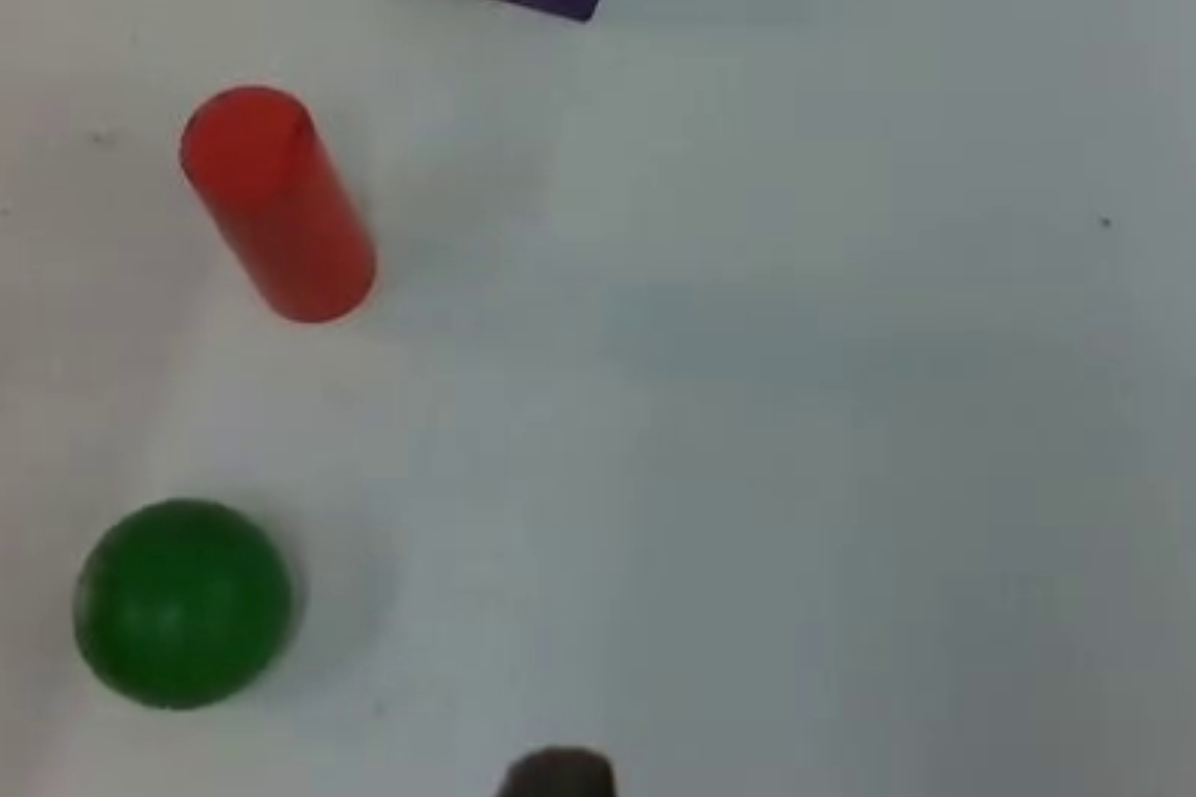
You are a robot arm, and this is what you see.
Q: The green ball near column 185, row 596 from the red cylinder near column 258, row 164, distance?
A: about 9.3 cm
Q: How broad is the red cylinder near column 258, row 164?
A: about 2.7 cm
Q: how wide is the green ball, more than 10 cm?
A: no
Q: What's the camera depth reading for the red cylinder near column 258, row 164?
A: about 39.4 cm
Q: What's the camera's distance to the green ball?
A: about 38.1 cm
